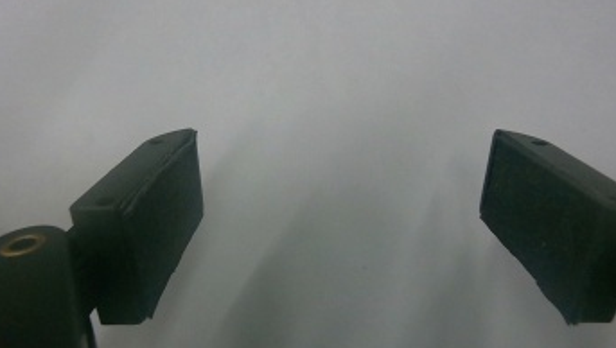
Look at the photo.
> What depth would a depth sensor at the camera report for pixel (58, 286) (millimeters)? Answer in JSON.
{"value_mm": 59}
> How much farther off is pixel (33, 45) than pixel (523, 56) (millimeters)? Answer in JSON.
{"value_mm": 47}
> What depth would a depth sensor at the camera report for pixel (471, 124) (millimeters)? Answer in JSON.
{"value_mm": 130}
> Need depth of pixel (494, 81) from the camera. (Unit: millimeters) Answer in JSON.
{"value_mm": 137}
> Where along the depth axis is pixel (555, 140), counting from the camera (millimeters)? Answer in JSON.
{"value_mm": 122}
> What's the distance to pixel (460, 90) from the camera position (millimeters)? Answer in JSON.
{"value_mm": 137}
